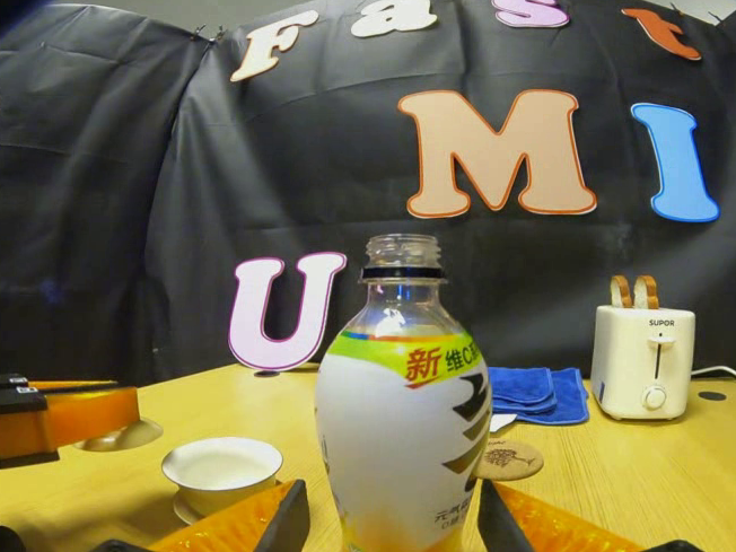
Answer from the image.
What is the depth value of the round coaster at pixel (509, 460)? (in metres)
about 0.276 metres
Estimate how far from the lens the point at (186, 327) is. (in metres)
about 0.795 metres
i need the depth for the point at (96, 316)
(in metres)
about 0.783 metres
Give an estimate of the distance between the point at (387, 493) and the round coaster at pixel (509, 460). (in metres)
about 0.258 metres
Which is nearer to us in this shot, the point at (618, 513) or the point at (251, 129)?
the point at (618, 513)
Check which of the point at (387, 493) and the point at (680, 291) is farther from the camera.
the point at (680, 291)
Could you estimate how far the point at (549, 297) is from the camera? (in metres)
about 0.564 metres
